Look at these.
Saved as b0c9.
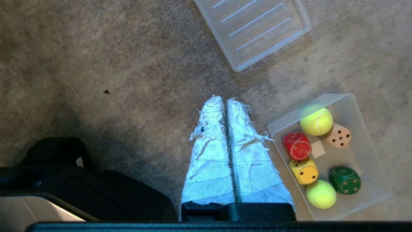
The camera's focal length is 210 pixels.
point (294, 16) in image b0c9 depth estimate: 434 mm
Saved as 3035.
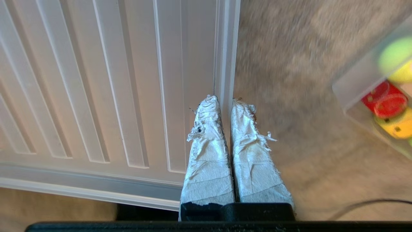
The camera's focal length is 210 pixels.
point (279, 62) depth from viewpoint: 360 mm
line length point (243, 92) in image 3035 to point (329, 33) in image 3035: 167 mm
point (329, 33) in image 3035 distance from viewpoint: 327 mm
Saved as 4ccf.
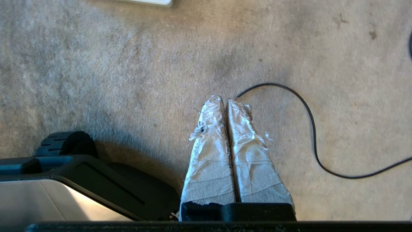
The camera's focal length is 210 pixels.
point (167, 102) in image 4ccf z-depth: 512 mm
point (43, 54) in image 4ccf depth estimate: 485 mm
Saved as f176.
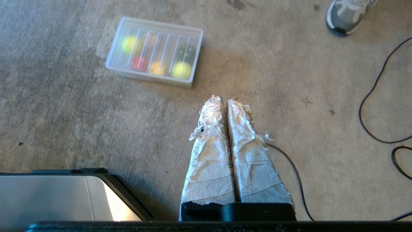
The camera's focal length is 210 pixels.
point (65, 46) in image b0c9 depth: 459 mm
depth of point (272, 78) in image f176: 691 mm
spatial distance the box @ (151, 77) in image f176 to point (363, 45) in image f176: 735 mm
